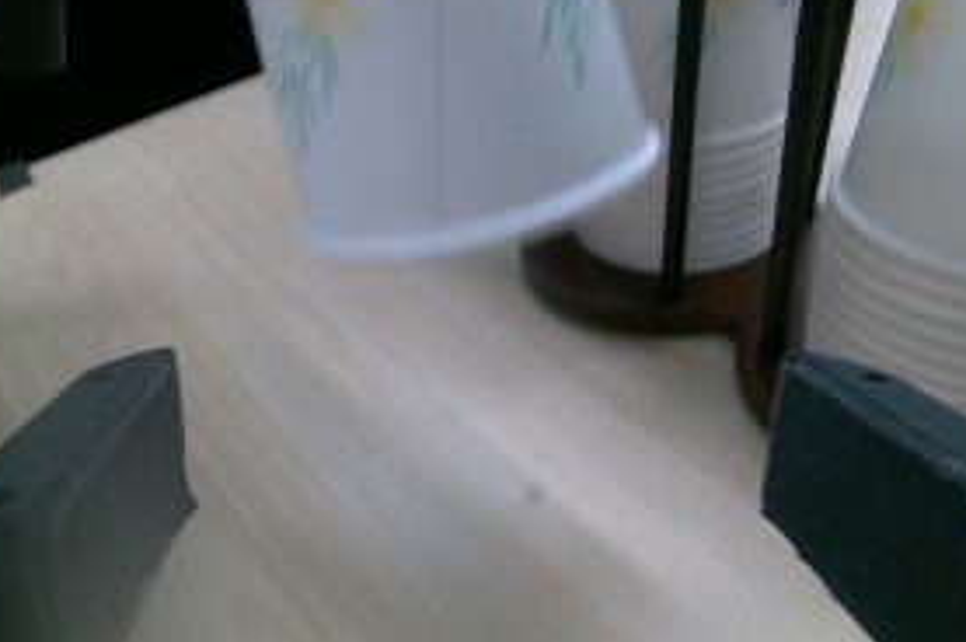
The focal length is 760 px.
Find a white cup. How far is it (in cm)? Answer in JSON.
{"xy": [437, 26], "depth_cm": 11.2}
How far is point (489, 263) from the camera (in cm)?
29.4
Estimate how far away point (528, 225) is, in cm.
12.1
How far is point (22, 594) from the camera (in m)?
0.064
